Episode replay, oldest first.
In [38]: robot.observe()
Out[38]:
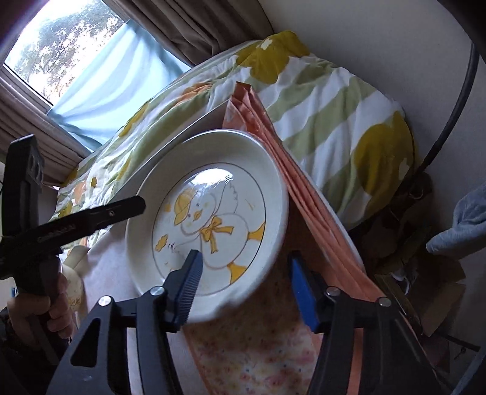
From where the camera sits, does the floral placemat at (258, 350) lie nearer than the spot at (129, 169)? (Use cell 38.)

Yes.

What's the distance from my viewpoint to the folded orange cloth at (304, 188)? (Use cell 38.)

10.1 cm.

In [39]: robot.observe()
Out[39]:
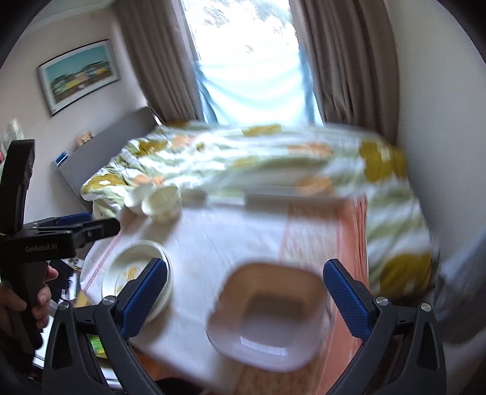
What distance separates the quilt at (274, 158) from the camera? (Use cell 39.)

74.5 cm.

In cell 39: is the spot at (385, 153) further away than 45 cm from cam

Yes.

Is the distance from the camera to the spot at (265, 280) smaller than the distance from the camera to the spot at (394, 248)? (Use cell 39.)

Yes.

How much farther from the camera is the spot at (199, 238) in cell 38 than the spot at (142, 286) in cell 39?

8.4 cm.

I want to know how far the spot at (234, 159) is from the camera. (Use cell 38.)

17.1 cm.

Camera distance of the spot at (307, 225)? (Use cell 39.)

35.6 cm.

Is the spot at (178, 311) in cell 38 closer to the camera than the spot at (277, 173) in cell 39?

Yes.

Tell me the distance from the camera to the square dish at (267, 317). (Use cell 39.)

23.9 cm.

